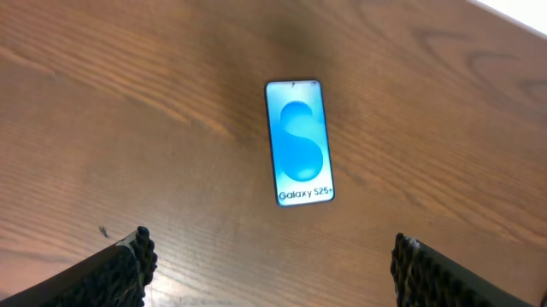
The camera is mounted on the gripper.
<question>What's the grasp width for the phone? (in inches) Digits only.</question>
<answer>3</answer>
<question>In the real world, how long is the phone? (in inches) Digits only.</question>
<answer>6</answer>
<question>How far away from the viewer does the phone sit? (in inches) Digits only.</question>
<answer>14</answer>
